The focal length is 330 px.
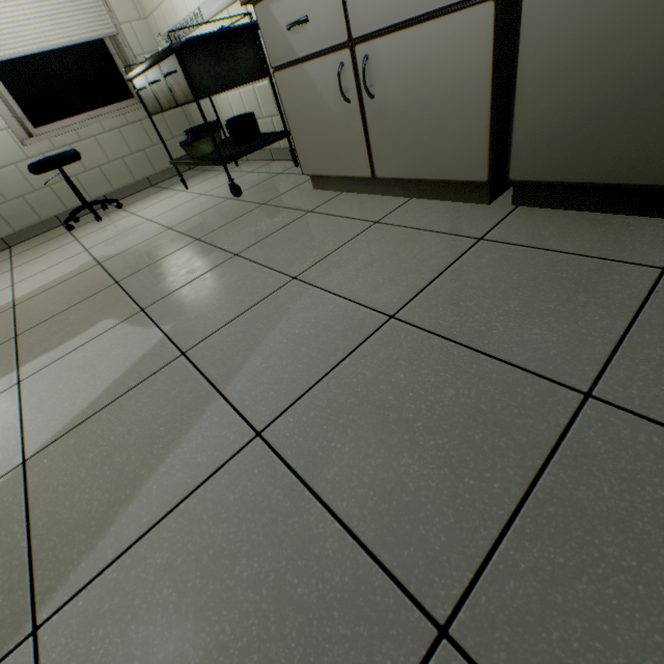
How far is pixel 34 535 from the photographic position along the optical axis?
2.43ft

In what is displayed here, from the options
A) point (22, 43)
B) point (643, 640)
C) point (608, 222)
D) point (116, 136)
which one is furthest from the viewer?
point (116, 136)

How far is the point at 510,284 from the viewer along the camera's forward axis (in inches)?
38.2

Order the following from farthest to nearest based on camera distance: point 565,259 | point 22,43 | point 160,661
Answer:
point 22,43 > point 565,259 > point 160,661

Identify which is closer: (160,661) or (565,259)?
(160,661)

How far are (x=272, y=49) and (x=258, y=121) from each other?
1500 millimetres

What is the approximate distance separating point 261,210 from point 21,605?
1.98 meters

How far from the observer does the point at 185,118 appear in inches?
152

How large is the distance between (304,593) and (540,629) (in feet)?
1.10

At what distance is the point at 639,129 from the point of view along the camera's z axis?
0.91 meters

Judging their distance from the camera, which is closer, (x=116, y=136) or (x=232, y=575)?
(x=232, y=575)

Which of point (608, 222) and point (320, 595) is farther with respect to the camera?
point (608, 222)

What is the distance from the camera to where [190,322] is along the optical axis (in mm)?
1279

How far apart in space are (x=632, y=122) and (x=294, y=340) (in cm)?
113

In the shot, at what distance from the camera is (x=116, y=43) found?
131 inches

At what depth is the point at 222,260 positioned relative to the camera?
1.65 meters

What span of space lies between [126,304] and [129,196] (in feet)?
9.58

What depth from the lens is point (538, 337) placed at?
80cm

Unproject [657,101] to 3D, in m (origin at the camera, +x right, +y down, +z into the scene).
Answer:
(0.84, -0.60, 0.86)

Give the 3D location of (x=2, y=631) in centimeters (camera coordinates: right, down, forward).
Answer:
(-60, 55, 61)

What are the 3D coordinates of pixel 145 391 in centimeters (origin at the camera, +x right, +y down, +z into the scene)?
(-58, 18, 103)

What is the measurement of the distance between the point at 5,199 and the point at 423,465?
173 inches

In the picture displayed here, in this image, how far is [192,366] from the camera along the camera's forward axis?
1062 millimetres
